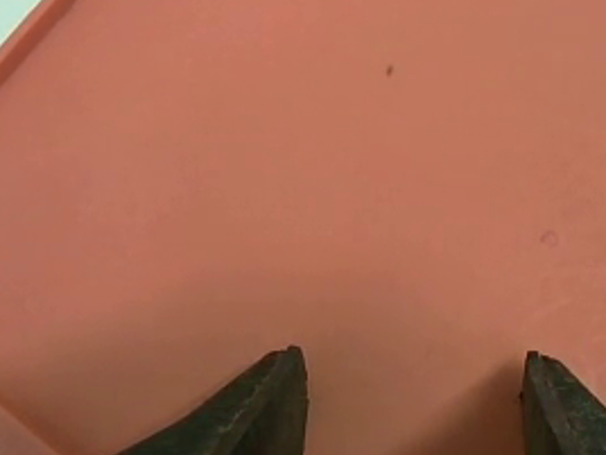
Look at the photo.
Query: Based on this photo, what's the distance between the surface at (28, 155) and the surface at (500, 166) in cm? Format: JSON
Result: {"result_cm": 8.4}
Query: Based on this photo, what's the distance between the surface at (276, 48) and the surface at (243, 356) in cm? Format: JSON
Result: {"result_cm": 5.6}
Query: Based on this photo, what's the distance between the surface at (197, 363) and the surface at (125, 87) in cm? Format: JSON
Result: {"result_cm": 5.1}
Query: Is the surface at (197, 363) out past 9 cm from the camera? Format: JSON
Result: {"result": true}
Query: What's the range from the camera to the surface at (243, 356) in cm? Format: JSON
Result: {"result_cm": 15.6}
